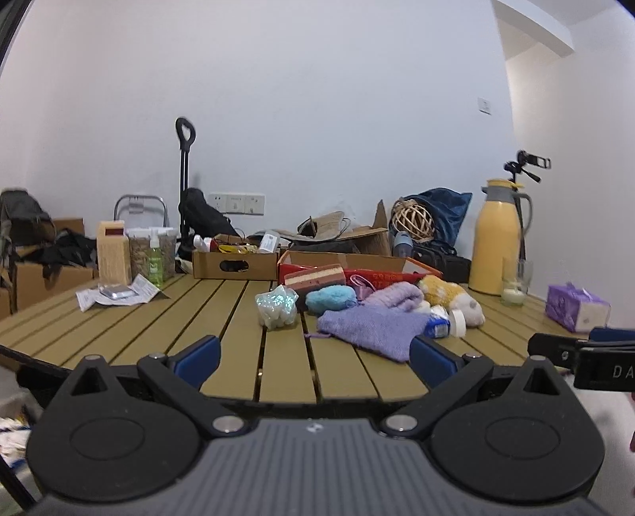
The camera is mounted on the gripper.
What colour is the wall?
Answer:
The wall is white.
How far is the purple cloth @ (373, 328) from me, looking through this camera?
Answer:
0.37 m
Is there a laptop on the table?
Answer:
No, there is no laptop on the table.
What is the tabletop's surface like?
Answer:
Slatted, with narrow gaps
